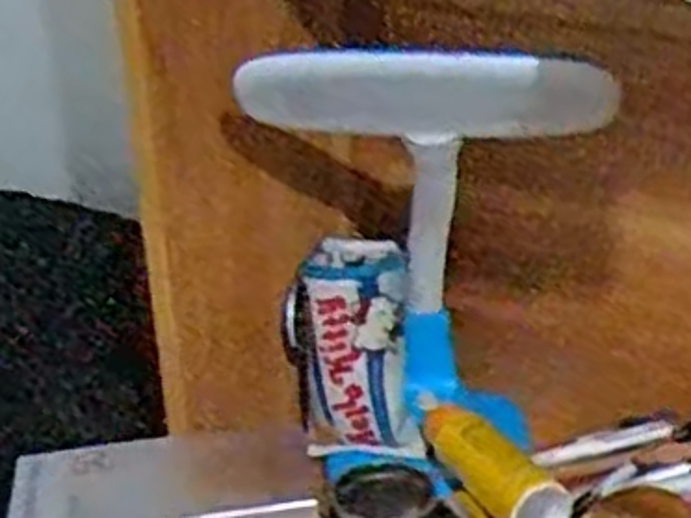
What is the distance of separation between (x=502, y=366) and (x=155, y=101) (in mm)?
320

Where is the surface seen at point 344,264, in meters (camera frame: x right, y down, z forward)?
(0.000, 0.004, 0.833)

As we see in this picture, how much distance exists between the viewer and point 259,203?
845mm

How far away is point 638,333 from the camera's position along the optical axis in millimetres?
872

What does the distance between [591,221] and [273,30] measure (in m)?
0.262

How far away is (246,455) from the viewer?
2.686 feet

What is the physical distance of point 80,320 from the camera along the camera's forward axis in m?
1.067

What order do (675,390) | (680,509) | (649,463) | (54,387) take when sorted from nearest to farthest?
(680,509) → (649,463) → (675,390) → (54,387)

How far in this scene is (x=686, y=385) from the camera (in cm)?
86.6

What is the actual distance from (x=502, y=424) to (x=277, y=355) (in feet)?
0.589

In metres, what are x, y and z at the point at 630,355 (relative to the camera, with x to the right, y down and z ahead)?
(0.217, 0.074, 0.877)

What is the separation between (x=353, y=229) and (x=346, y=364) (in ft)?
0.383

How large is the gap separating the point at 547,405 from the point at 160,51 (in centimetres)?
38.6

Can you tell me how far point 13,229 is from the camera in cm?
102.9

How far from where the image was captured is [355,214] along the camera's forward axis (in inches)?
35.34

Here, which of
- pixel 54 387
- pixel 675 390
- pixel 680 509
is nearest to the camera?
pixel 680 509

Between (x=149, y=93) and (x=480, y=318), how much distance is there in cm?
28.9

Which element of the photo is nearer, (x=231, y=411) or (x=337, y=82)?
(x=337, y=82)

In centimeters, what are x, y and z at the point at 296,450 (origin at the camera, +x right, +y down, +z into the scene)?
(-3.4, 13.7, 85.2)

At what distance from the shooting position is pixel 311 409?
0.864 m

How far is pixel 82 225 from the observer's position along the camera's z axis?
106.8 cm

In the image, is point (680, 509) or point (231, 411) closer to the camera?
point (680, 509)

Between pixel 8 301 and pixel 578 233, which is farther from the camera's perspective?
pixel 8 301
